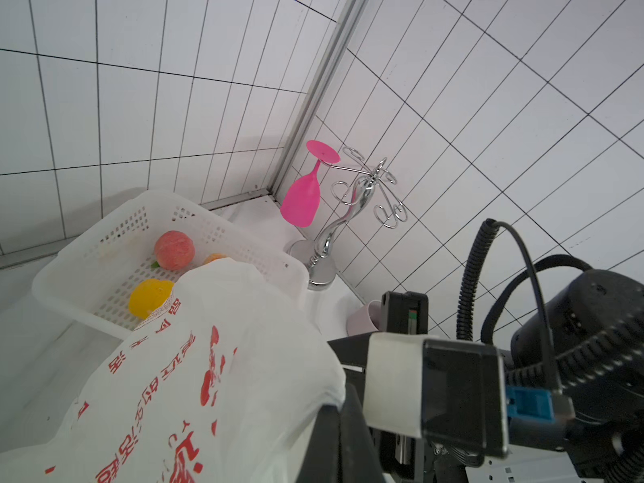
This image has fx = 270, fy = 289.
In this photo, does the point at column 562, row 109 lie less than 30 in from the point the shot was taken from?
Yes.
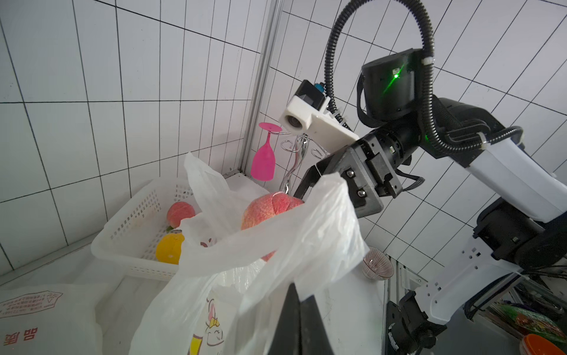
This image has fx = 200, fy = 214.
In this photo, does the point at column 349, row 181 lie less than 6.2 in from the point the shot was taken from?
No.
